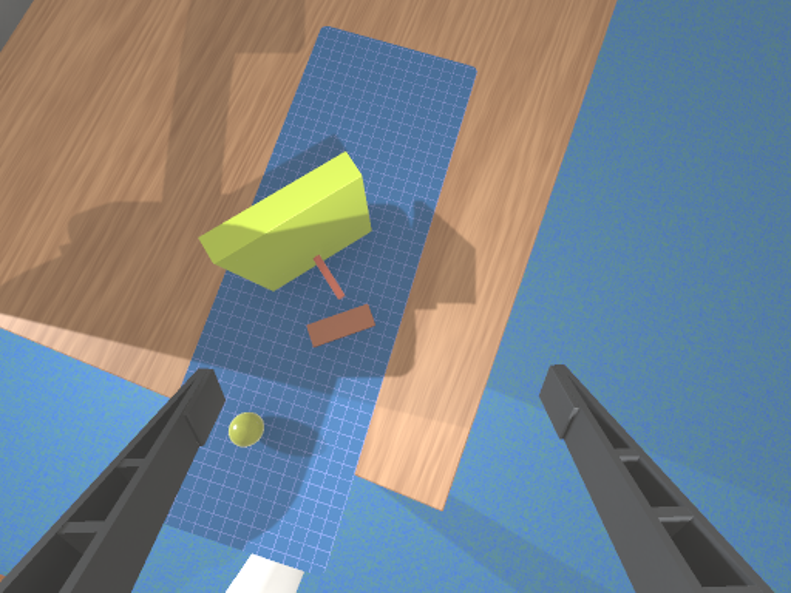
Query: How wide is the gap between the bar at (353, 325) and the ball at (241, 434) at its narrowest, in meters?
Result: 0.091
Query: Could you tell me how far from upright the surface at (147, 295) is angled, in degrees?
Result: 90
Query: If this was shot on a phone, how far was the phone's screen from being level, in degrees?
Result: 8
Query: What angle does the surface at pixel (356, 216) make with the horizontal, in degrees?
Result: 90
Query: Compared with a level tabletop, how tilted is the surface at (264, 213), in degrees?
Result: 0
